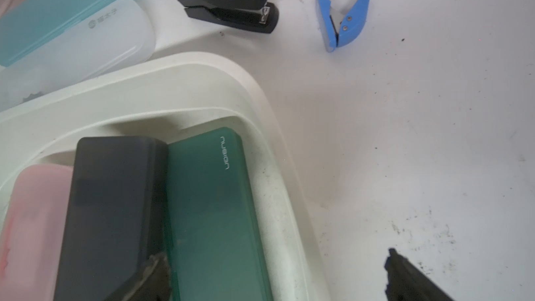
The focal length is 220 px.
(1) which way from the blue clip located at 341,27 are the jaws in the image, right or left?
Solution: left
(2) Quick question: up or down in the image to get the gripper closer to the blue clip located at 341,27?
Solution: up
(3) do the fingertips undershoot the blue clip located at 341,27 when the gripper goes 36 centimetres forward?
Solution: No
